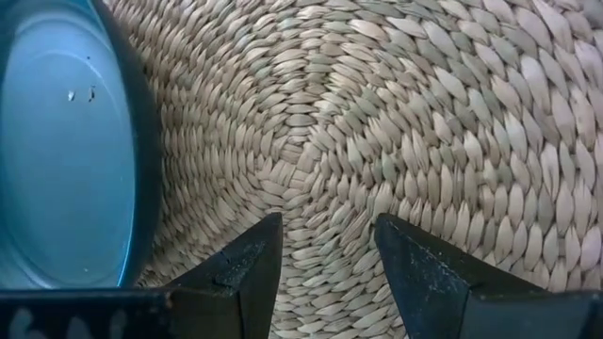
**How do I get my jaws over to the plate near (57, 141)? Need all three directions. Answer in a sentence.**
I'd say 0.159 m to the left, 0.011 m up and 0.080 m forward.

